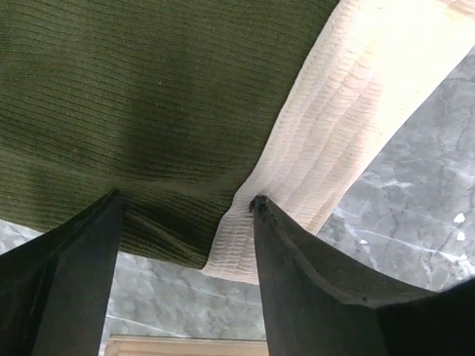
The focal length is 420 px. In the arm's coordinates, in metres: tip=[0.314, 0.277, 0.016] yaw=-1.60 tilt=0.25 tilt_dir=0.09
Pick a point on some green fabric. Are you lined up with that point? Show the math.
Green fabric: at (36, 62)
Going straight down, the gripper lands at: (184, 204)
Gap right in the image ≈ -0.041 m
Gap up in the image ≈ 0.054 m
Image right, in the arm's axes = (cos(yaw), sin(yaw)) = (cos(-1.60), sin(-1.60)) = (-0.029, -1.000)
Image up, in the arm's axes = (-sin(yaw), cos(yaw)) = (1.000, -0.029)
Move = gap right × image right + gap up × image up = -0.041 × (-0.029, -1.000) + 0.054 × (1.000, -0.029) = (0.055, 0.039) m
Target = tip + move = (0.314, 0.277) + (0.055, 0.039) = (0.369, 0.316) m
Length of the move = √(0.055² + 0.039²) = 0.067 m
Lined up (within 0.02 m)? 0.067 ≥ 0.02, so no
